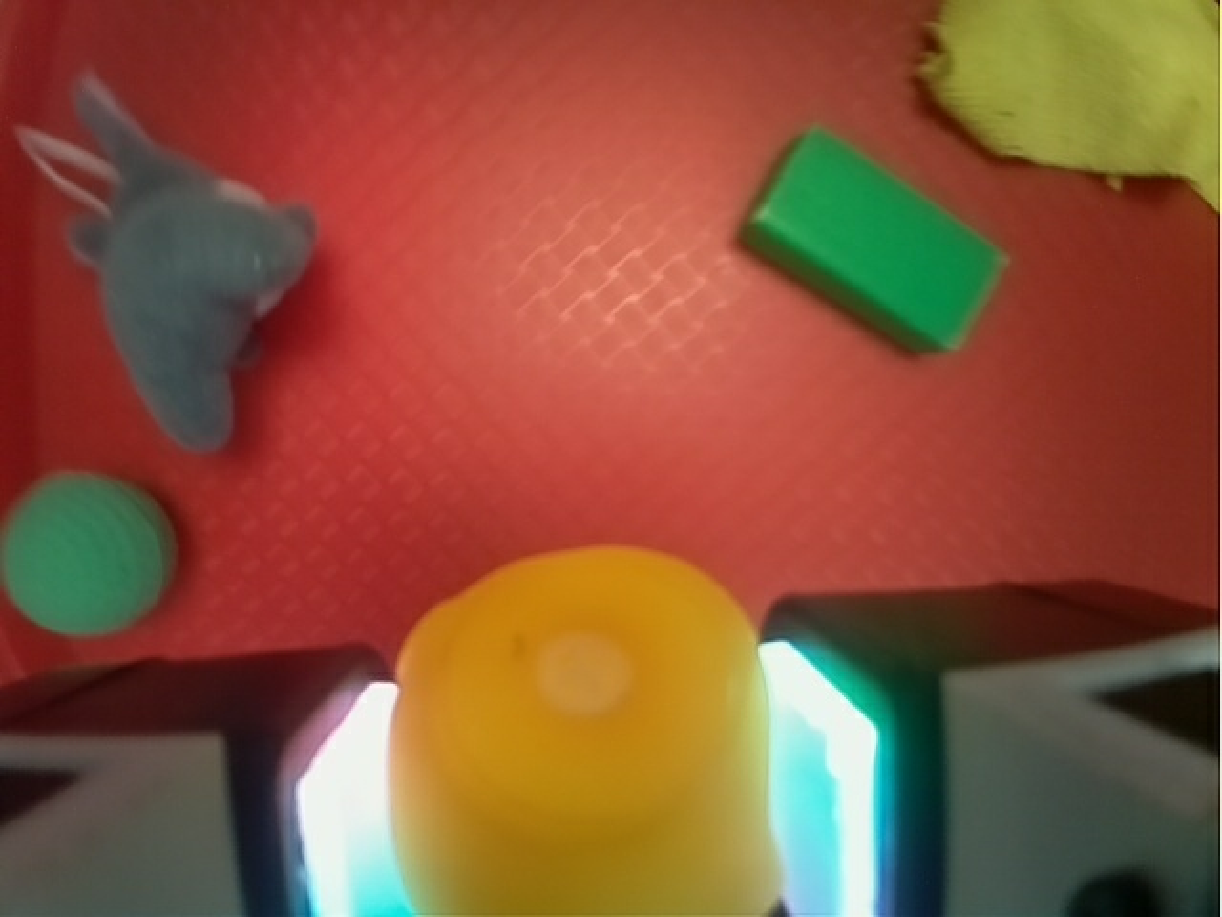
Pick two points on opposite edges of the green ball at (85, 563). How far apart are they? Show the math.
True span ~ 4.1 cm
Endpoints: (68, 633), (107, 477)
Span in pixels = sqrt((107 - 68)**2 + (633 - 477)**2) = 161 px
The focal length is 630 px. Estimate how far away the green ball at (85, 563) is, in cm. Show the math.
Distance = focal length * true span / span in pixels = 630 * 4.1 / 161 = 16.0 cm
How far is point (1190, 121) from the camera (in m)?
0.157
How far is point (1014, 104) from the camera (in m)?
0.159
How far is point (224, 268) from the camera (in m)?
0.112
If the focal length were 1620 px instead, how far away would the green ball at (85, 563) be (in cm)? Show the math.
Distance = focal length * true span / span in pixels = 1620 * 4.1 / 161 = 41.3 cm
